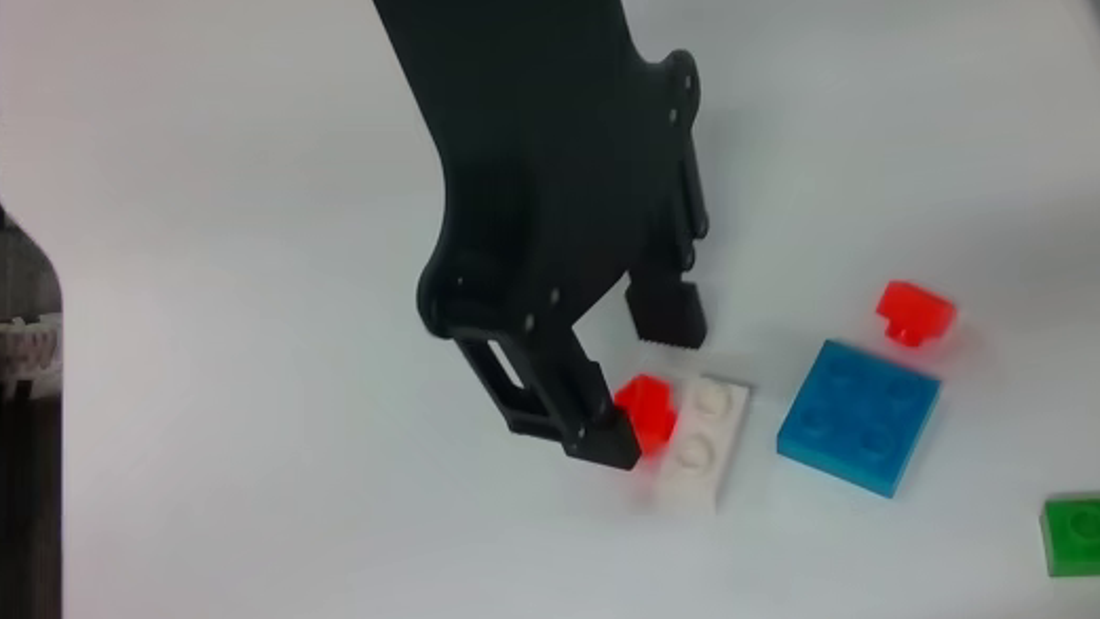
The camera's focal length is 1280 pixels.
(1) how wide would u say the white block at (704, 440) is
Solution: About 1.5 cm.
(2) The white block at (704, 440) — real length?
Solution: About 3.3 cm.
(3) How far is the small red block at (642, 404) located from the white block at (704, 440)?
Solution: About 1.8 cm.
